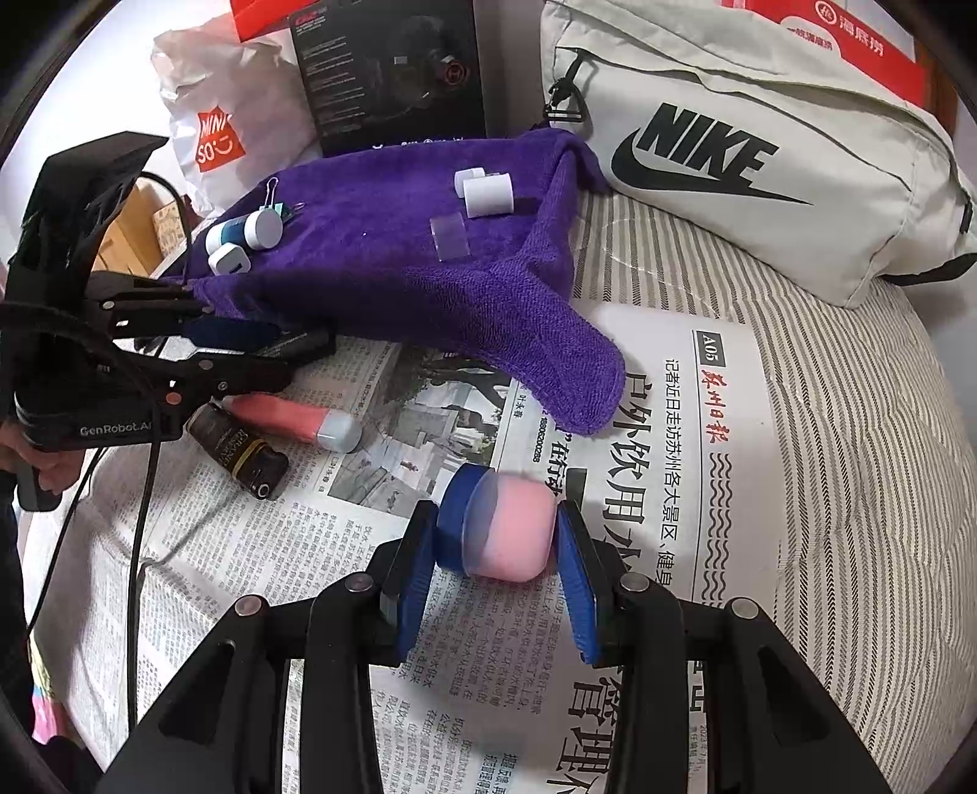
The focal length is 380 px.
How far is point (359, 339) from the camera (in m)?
0.183
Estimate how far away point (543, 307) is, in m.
0.131
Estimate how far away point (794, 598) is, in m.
0.095
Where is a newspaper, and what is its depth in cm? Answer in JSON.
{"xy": [493, 704], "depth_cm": 9.0}
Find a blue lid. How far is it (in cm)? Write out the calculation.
Pixel: (456, 497)
Endpoints: (445, 568), (470, 463)
Size in the image = sqrt((470 - 445)^2 + (568 - 463)^2) = 108 px
Physical size: about 3.4 cm
Depth = focal length * physical size / size in the image = 380 * 3.4 / 108 = 12.0 cm
